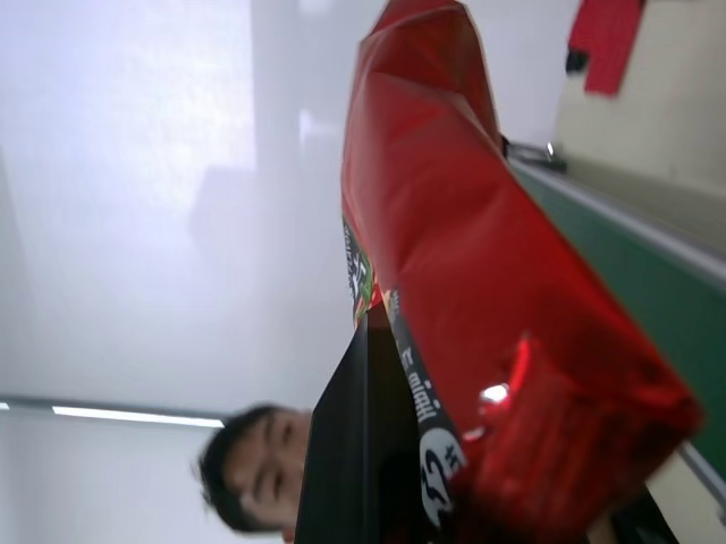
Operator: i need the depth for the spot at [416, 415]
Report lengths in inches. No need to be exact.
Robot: 3
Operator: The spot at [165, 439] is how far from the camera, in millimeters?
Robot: 1048
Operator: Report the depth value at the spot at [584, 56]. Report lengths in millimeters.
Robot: 532
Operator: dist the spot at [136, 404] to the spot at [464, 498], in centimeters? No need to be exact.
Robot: 115
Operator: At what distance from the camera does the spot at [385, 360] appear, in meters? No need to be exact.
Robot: 0.07
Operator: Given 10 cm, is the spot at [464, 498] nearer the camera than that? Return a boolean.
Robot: true
